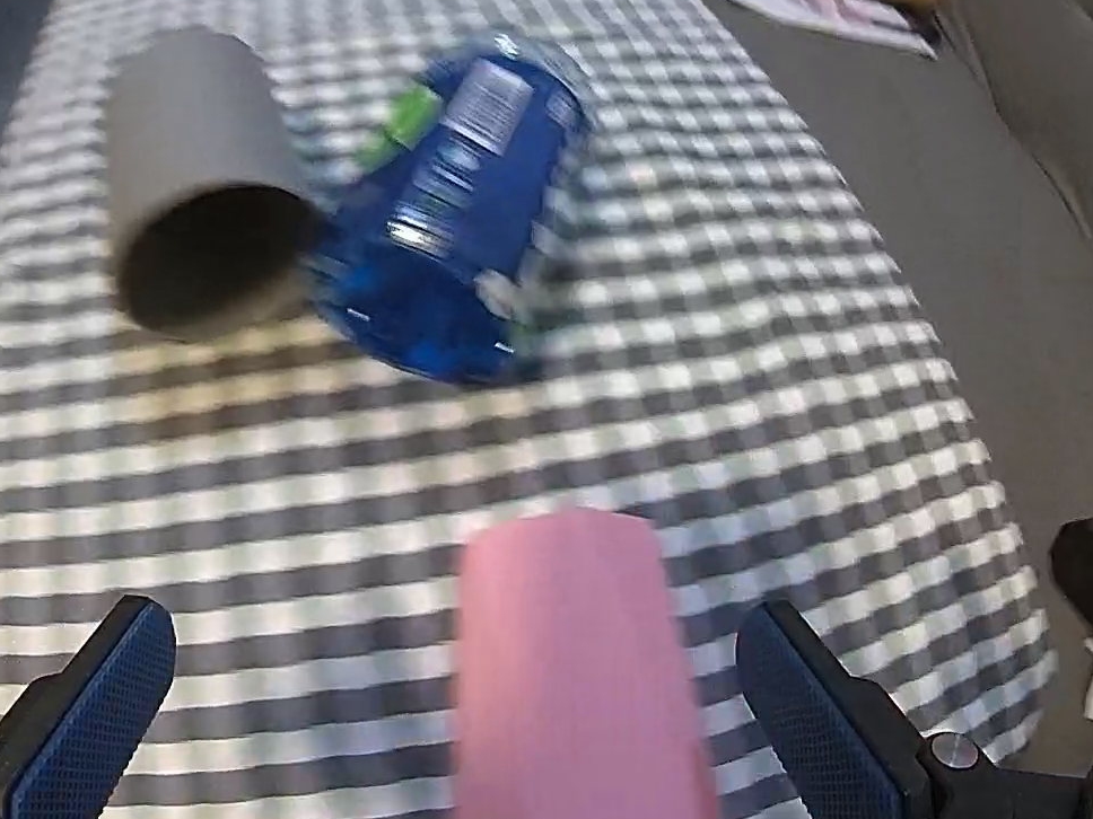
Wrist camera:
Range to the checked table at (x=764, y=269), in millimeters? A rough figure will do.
Roughly 257 mm.
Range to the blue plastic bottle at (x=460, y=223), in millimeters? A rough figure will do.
Roughly 177 mm.
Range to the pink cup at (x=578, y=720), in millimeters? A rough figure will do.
Roughly 132 mm.
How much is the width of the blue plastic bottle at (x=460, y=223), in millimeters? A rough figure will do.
Roughly 58 mm.
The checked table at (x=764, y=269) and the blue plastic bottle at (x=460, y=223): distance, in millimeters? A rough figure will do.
Roughly 147 mm.
